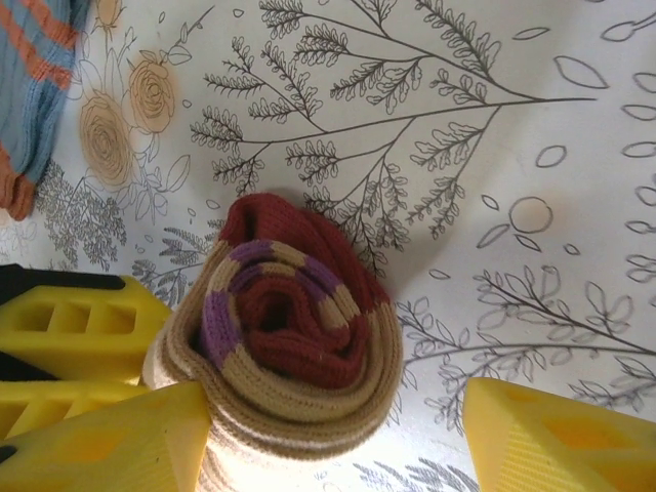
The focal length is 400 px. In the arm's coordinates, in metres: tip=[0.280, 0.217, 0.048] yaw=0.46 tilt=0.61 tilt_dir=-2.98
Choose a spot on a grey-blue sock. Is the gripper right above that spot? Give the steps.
Grey-blue sock: at (31, 82)
Spot straight below the gripper: (341, 392)
Offset right in the picture ≈ -0.160 m
Offset up in the picture ≈ 0.084 m
Picture right, in the arm's axes = (cos(yaw), sin(yaw)) = (cos(0.46), sin(0.46)) = (0.896, 0.444)
Picture up, in the arm's axes = (-sin(yaw), cos(yaw)) = (-0.444, 0.896)
Move = offset right × picture right + offset up × picture up = -0.160 × (0.896, 0.444) + 0.084 × (-0.444, 0.896) = (-0.181, 0.004) m
Target = tip + move = (0.280, 0.217) + (-0.181, 0.004) = (0.099, 0.221) m
Distance to move = √((-0.181)² + 0.004²) = 0.181 m
Lined up (within 0.02 m)? 0.181 ≥ 0.02, so no
